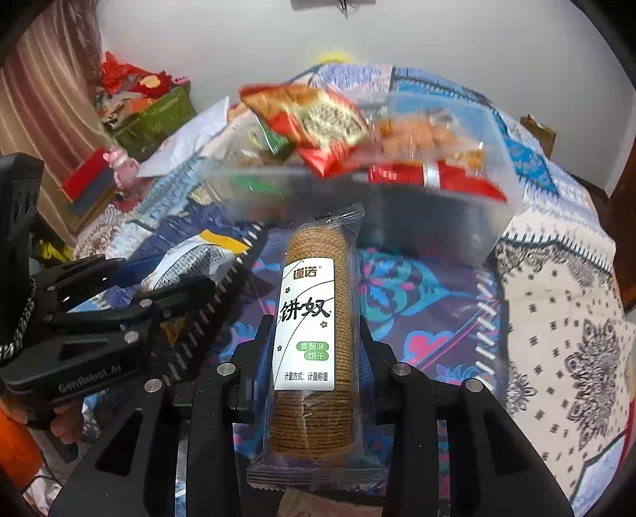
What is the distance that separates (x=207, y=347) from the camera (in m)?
0.16

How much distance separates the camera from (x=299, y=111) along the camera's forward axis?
0.465ft

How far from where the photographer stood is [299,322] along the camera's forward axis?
0.313 feet

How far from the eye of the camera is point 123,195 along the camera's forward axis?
0.79 m

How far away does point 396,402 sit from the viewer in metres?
0.07

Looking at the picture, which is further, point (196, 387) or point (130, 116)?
point (130, 116)

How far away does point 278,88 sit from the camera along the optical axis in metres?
0.14

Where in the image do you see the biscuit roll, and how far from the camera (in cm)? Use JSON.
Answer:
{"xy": [314, 318], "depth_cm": 9.5}

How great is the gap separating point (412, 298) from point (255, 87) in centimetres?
17.8

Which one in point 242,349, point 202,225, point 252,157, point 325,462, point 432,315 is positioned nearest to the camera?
point 325,462

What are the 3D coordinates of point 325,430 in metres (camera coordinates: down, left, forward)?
(0.058, -0.005, 0.072)

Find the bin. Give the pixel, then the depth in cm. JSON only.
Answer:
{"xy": [437, 223], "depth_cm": 14.1}

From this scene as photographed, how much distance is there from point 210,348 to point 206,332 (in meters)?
0.01

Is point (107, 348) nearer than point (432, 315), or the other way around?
point (107, 348)

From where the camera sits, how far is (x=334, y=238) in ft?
0.40

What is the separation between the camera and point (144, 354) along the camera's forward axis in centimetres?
7.8

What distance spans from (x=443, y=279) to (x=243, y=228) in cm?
18.5

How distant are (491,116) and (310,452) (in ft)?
0.90

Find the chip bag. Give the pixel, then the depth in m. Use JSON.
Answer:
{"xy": [191, 259], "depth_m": 0.131}

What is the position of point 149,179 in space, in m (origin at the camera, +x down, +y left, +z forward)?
(-0.309, 0.587, 0.719)
